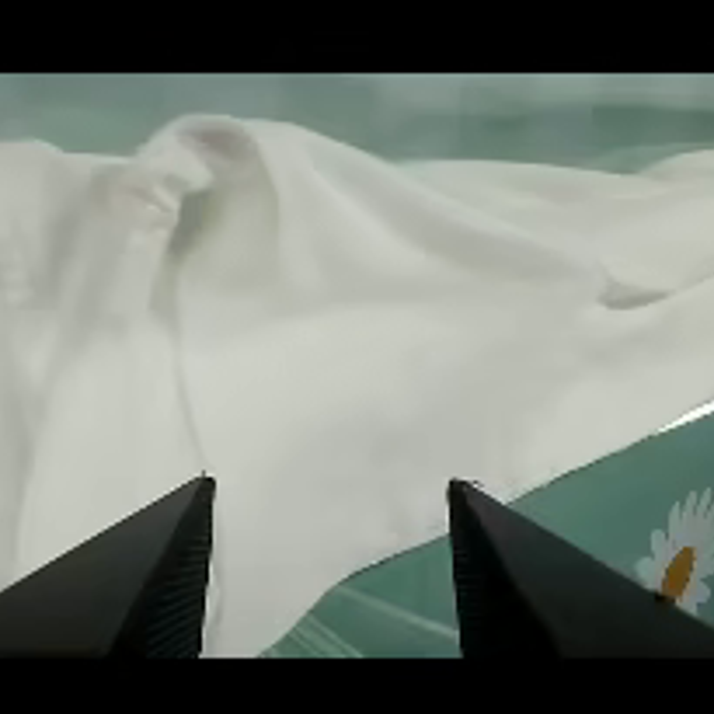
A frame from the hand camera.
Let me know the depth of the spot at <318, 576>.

12.7 inches.

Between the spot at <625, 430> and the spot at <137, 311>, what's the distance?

11.4 inches.

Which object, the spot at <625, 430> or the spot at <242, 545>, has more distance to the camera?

The spot at <625, 430>.

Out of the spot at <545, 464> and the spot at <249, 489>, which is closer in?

The spot at <249, 489>.

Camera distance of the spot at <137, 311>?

9.7 inches.

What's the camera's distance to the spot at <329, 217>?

11.1 inches.

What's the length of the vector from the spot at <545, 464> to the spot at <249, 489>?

6.7 inches.

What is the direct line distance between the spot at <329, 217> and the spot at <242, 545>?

4.6 inches.

